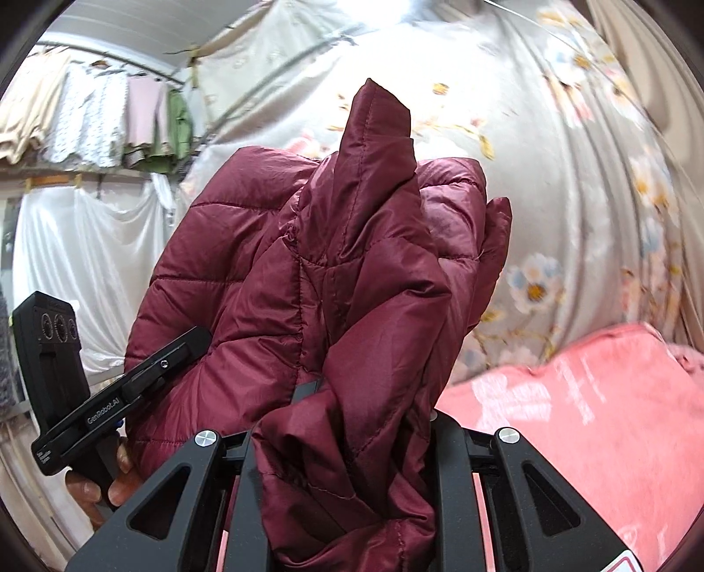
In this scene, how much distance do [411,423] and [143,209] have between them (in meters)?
1.233

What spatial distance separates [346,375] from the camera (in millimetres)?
85

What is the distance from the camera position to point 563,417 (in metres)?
0.435

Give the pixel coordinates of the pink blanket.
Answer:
(594,409)

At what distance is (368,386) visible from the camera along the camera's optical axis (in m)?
0.078

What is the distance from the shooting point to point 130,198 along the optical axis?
789mm

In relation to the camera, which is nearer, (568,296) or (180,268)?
(180,268)

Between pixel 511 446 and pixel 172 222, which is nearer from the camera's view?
pixel 511 446

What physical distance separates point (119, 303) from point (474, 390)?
1.249 m

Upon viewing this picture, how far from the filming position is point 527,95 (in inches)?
17.31

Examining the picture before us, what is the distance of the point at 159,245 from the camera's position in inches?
35.06

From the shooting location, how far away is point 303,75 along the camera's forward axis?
0.612 metres

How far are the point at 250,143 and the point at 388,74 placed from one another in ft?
1.549

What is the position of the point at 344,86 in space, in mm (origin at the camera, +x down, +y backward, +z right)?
(-572, -590, -26)

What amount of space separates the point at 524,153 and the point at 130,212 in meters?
1.346

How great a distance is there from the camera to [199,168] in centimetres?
84.0

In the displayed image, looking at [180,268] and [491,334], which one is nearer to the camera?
[180,268]

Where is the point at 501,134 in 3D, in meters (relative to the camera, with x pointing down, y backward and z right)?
(-0.387, -0.508, 0.360)
